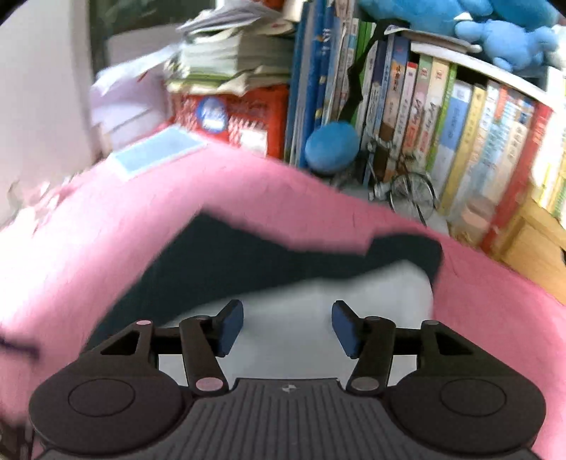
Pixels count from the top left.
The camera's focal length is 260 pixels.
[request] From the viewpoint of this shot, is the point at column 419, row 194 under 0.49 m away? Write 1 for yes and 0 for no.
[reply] 1
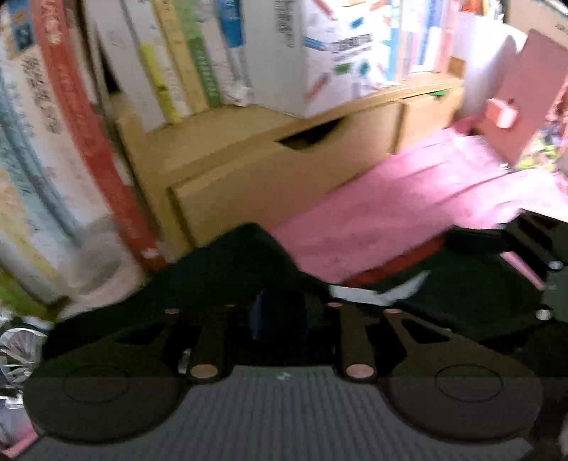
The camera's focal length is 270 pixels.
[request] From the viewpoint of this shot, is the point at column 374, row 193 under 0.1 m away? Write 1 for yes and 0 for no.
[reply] 0
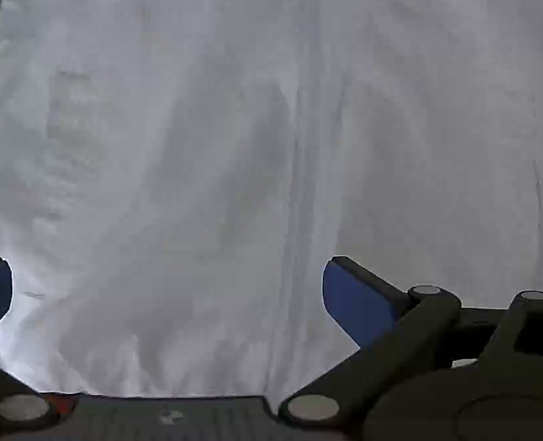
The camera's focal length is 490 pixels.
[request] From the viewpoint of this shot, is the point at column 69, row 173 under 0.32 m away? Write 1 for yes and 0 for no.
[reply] 1
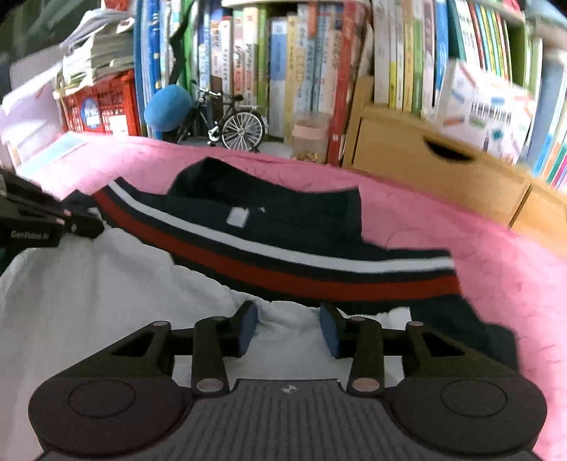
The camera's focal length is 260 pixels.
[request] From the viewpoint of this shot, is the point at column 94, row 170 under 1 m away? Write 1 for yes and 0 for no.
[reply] 1
